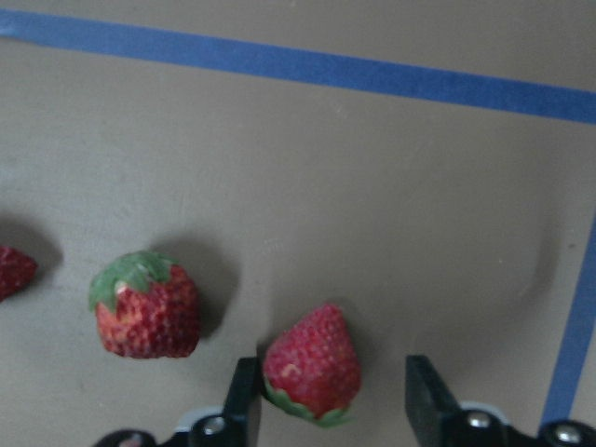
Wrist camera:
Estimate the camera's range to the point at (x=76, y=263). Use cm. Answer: The point at (x=76, y=263) lies at roughly 15.1 cm from the camera.
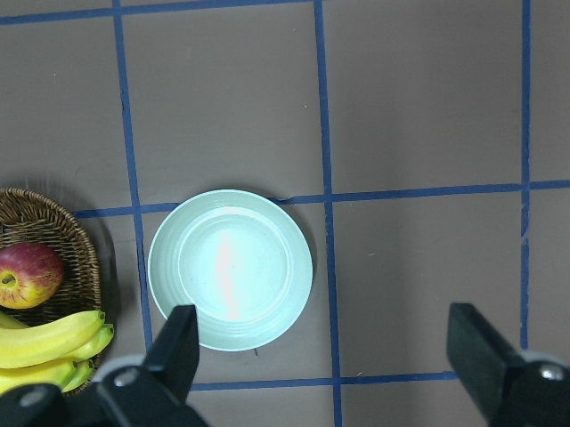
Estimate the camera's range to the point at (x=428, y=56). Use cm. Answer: The point at (x=428, y=56) lies at roughly 49.2 cm from the camera.
